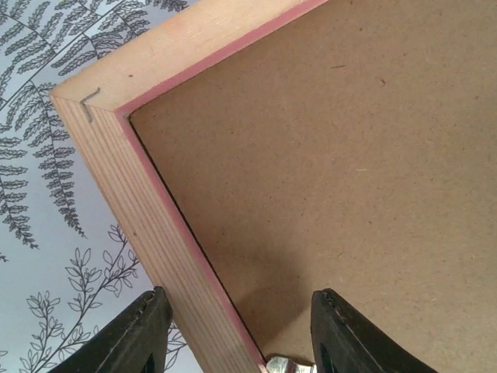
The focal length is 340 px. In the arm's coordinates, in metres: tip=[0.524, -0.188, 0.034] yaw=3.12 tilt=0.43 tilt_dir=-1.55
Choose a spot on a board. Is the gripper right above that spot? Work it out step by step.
Board: at (384, 170)
Where the gripper would land: (240, 287)
Error right in the picture ≈ 0.048 m
Error up in the picture ≈ 0.038 m
Picture right, in the arm's axes = (cos(yaw), sin(yaw)) = (cos(3.12), sin(3.12)) = (-1.000, 0.022)
Picture up, in the arm's axes = (-sin(yaw), cos(yaw)) = (-0.022, -1.000)
Move = error right × picture right + error up × picture up = 0.048 × (-1.000, 0.022) + 0.038 × (-0.022, -1.000) = (-0.049, -0.037) m
Target = tip + move = (0.524, -0.188) + (-0.049, -0.037) = (0.475, -0.225) m
Length of the move = √((-0.049)² + (-0.037)²) = 0.061 m
Lined up (within 0.02 m)? 0.061 ≥ 0.02, so no
